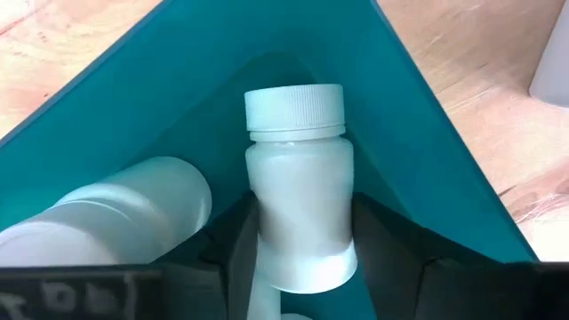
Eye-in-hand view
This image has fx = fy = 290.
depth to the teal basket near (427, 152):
13.3 cm
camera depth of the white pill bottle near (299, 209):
9.3 cm
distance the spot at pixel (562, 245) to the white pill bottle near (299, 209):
14.7 cm
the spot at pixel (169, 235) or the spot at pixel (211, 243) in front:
the spot at pixel (211, 243)
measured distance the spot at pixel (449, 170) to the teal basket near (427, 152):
1.4 cm
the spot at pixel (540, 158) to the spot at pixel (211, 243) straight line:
15.6 cm
